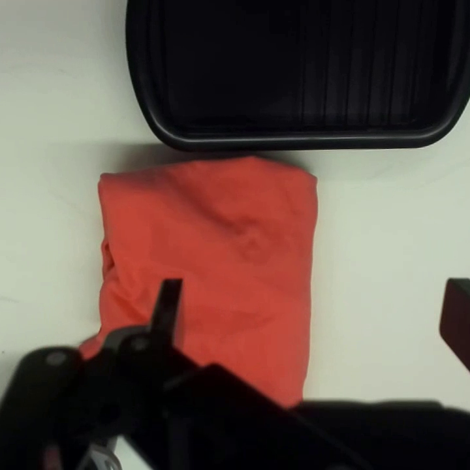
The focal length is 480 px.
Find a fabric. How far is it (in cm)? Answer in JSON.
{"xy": [210, 220], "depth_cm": 35.0}
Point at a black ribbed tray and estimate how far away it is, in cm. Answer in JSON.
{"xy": [265, 74], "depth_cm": 36.7}
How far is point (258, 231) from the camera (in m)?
0.36
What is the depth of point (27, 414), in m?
0.09
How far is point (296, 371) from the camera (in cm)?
38.6
